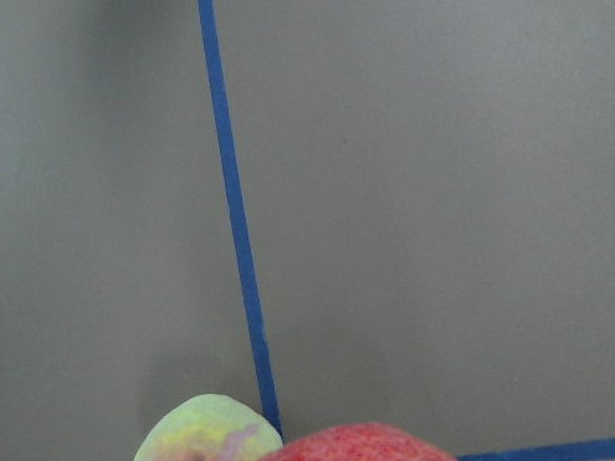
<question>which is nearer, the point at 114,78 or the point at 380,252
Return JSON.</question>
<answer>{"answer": "point at 380,252"}</answer>
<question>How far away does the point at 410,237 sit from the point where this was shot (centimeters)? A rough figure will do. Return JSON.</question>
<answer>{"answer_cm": 33}</answer>
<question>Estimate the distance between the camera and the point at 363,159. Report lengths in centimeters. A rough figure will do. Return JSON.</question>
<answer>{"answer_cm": 34}</answer>
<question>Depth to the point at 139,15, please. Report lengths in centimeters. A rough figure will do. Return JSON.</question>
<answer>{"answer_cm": 38}</answer>
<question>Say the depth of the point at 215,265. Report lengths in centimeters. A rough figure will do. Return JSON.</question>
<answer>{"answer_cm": 36}</answer>
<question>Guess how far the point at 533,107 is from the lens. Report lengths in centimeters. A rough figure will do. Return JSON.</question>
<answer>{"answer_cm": 32}</answer>
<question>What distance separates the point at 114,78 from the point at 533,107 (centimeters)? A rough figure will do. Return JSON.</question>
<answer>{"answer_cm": 27}</answer>
